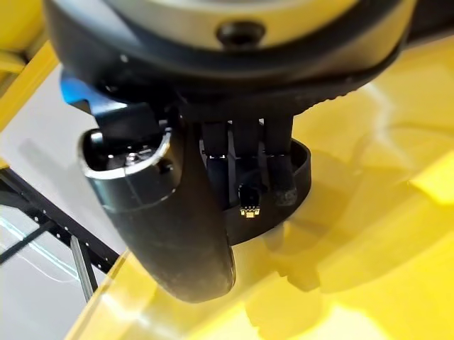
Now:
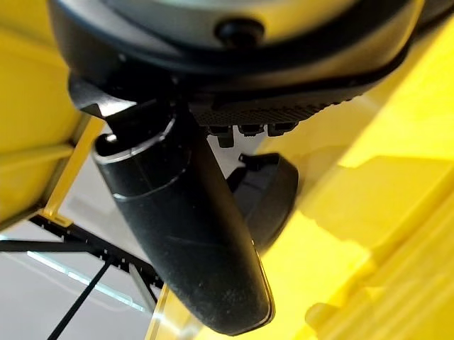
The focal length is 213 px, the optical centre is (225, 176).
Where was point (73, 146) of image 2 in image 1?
[25, 62]
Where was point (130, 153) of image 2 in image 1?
moved
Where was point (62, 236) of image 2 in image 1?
out of view
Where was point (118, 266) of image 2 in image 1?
[57, 236]
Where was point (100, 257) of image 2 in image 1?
[35, 218]
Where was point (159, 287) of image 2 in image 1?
[105, 272]
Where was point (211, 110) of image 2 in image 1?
on the gripper
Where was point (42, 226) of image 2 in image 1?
out of view
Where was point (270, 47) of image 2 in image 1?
on the gripper
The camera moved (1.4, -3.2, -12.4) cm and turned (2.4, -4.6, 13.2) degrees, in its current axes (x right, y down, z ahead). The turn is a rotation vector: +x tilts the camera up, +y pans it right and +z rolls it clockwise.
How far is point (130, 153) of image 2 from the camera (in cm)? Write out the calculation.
Same point in image 1: it moved, so can't triangulate
Depth by eye: about 5.7 cm
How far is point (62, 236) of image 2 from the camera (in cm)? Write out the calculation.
Same point in image 1: out of view, so can't triangulate
Depth by eye: about 62.5 cm
